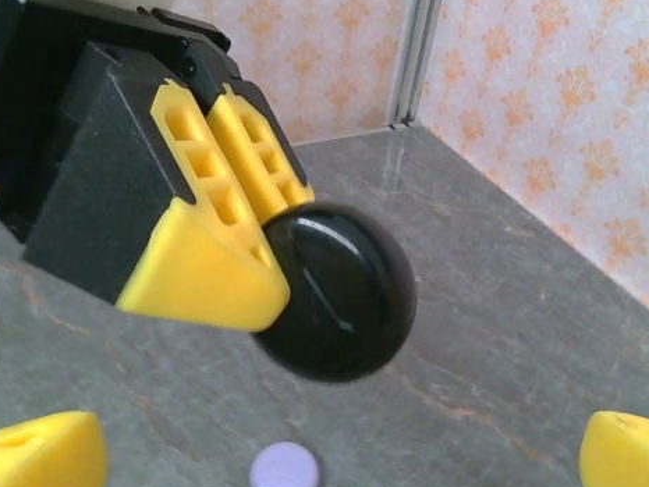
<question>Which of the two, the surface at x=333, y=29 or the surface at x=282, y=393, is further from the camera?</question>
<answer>The surface at x=333, y=29.</answer>
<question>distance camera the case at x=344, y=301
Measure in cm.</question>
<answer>About 14 cm.</answer>
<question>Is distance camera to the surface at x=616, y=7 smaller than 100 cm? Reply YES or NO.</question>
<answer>YES.</answer>
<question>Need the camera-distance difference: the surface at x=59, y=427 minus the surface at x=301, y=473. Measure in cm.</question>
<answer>About -31 cm.</answer>
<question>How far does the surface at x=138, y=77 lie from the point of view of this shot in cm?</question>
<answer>About 13 cm.</answer>
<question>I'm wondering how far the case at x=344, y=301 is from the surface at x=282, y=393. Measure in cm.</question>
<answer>About 35 cm.</answer>
